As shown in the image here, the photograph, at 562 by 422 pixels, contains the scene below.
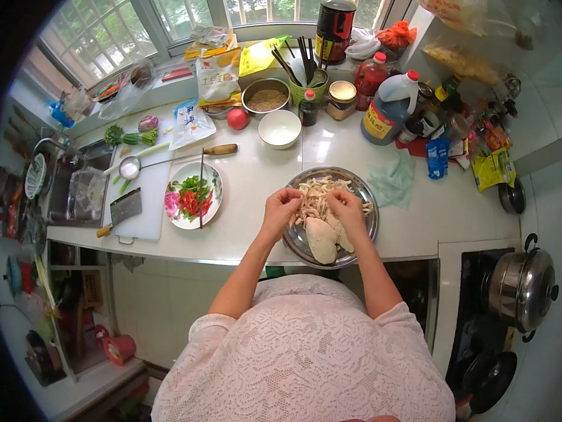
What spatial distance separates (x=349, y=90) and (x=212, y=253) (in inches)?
25.09

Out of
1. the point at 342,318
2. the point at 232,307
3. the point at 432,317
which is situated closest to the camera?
the point at 342,318

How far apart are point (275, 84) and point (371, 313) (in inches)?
30.38

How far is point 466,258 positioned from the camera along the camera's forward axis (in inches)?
21.38

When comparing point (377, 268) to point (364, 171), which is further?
point (364, 171)

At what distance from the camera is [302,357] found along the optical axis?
0.22 m

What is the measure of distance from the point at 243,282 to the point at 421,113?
2.391 feet

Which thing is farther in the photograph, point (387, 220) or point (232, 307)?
point (387, 220)

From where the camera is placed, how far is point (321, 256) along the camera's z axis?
0.55m

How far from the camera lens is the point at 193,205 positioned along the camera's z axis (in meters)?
0.61

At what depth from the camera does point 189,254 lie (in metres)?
0.60

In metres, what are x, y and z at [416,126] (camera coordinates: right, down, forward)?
(0.427, -0.283, 0.561)

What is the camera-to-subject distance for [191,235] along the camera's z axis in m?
0.62

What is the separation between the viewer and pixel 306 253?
58.7 centimetres

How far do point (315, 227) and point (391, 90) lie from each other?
410 mm

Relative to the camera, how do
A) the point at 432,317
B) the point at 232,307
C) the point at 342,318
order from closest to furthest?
the point at 342,318 < the point at 232,307 < the point at 432,317

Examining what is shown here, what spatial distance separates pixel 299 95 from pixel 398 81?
0.30 meters

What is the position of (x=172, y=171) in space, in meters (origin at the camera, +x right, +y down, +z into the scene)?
(-0.381, -0.137, 0.675)

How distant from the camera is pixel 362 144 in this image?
2.119ft

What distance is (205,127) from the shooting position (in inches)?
25.49

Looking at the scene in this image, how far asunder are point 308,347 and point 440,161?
0.70m

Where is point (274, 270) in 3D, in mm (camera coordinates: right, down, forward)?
(-47, 380, 1346)
